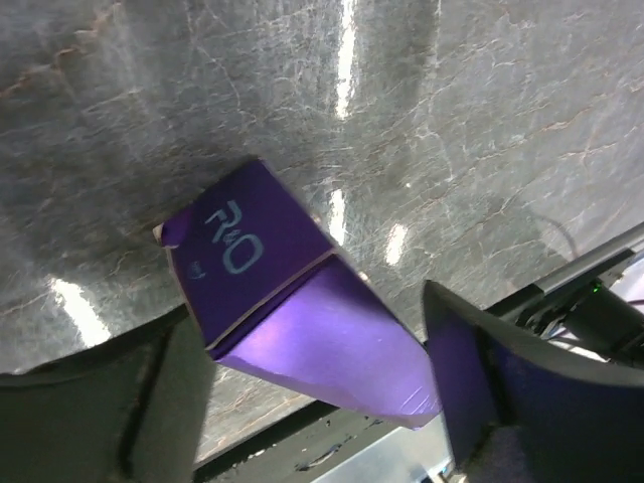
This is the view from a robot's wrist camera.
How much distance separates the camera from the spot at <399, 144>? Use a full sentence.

Seen from the camera, the spot at <399, 144> lies at a depth of 6.0 inches.

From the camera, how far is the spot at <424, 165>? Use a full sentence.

The camera depth at the spot at <424, 165> is 6.6 inches.

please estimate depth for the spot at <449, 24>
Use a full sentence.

The picture puts the spot at <449, 24> at a depth of 5.1 inches.

